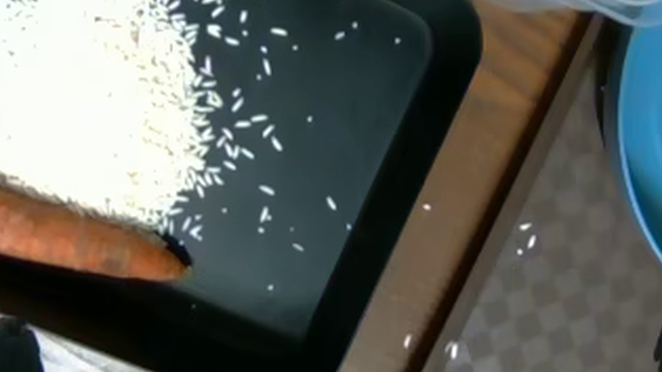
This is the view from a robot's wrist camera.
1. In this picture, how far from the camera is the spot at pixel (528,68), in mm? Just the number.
314
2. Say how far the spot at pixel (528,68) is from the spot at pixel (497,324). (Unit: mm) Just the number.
121
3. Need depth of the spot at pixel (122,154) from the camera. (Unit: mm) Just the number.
296
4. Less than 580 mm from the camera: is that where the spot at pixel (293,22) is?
Yes.
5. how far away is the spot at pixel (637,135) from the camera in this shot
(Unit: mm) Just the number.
316
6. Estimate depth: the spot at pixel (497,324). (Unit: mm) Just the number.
327
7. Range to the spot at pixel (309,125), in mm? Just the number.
304
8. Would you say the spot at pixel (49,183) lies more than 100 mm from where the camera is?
Yes.
